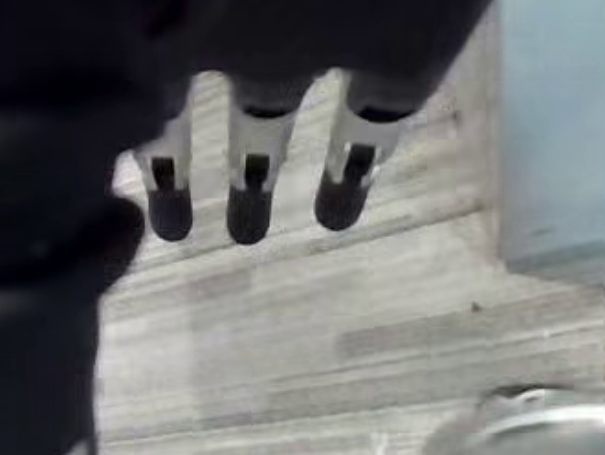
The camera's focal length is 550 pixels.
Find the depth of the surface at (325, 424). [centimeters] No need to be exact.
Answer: ~60cm
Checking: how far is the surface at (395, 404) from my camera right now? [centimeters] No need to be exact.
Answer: ~58cm
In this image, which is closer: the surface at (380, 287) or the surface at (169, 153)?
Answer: the surface at (169, 153)
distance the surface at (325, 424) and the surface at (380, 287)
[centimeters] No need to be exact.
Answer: ~16cm
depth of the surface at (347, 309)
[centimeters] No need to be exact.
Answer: ~63cm
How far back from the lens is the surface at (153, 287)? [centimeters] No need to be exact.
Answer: ~73cm
